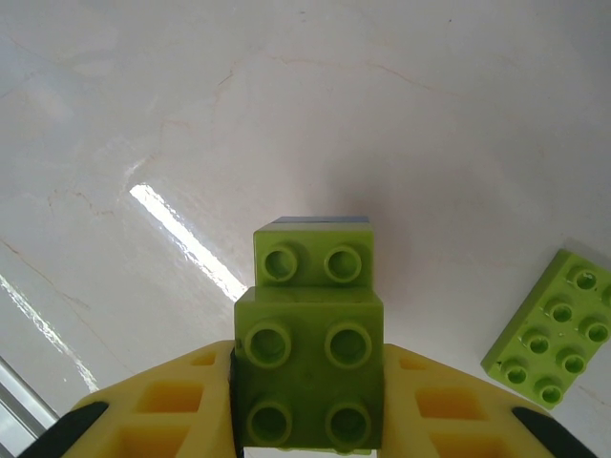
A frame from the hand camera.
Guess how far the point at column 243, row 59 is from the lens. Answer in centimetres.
16.9 centimetres.
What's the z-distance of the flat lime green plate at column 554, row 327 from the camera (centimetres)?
15.7 centimetres.
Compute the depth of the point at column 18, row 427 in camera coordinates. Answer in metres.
0.215 metres.
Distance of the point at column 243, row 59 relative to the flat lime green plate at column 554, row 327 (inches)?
7.0 inches.
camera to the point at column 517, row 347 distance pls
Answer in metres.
0.161 metres.
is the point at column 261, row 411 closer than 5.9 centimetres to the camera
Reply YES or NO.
NO.
